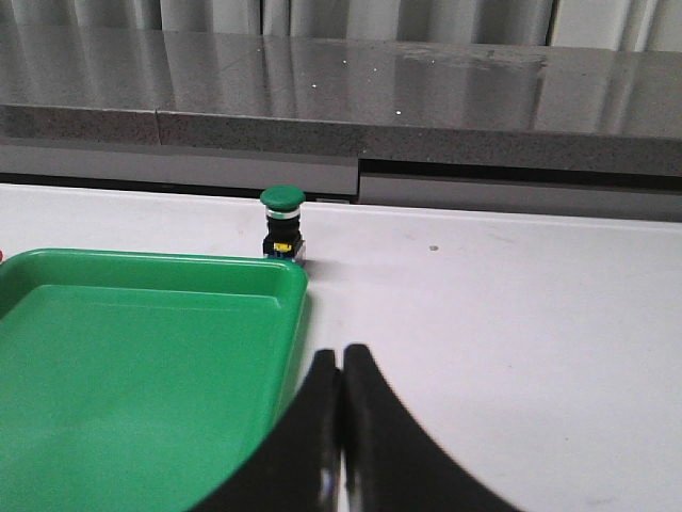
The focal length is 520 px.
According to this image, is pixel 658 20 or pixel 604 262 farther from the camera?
pixel 658 20

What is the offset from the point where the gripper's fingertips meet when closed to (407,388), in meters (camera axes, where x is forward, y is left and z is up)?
(0.239, -0.044, -0.066)

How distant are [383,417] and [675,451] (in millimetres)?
319

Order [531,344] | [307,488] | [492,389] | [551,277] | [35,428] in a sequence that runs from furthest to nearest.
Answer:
[551,277]
[531,344]
[492,389]
[35,428]
[307,488]

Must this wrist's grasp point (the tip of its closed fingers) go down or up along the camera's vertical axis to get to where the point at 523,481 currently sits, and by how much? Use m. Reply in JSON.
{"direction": "down", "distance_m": 0.101}

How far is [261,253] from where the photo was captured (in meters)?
0.509

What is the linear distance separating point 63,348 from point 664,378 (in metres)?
0.427

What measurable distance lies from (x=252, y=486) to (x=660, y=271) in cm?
52.9

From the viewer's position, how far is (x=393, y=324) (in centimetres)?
41.6

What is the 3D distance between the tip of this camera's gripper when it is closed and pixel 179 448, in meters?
0.231

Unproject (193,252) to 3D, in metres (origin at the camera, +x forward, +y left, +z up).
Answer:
(0.508, 0.139, -0.008)

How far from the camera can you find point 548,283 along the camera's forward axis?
47.2 centimetres

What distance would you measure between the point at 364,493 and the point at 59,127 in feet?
2.083

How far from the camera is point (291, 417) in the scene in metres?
0.084

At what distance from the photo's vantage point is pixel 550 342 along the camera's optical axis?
0.401 m

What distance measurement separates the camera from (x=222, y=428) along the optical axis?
322 mm

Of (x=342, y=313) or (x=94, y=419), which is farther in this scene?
(x=342, y=313)

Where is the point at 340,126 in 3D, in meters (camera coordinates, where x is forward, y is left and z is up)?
(0.559, -0.003, 0.125)

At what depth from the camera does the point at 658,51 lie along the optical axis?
40.97 inches

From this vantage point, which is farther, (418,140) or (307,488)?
(418,140)

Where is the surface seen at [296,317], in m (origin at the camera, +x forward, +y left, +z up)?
(0.385, 0.030, -0.054)

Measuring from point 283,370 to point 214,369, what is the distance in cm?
6.0

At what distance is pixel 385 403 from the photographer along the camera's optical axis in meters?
0.088

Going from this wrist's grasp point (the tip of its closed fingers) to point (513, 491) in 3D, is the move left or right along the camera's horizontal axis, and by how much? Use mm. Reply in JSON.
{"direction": "right", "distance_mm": 93}

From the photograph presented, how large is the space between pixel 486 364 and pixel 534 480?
0.094m

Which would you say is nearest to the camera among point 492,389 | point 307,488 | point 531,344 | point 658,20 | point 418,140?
point 307,488

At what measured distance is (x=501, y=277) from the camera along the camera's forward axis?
0.479 m
